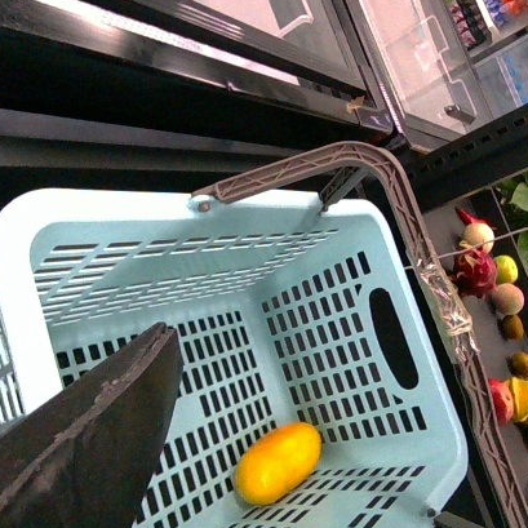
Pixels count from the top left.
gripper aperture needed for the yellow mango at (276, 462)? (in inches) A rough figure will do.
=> 2 inches
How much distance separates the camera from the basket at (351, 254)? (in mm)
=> 545 millimetres
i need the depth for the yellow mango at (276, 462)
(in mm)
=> 488 millimetres
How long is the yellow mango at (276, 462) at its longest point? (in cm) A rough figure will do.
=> 10 centimetres
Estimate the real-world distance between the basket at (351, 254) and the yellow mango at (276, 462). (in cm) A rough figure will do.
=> 22 centimetres
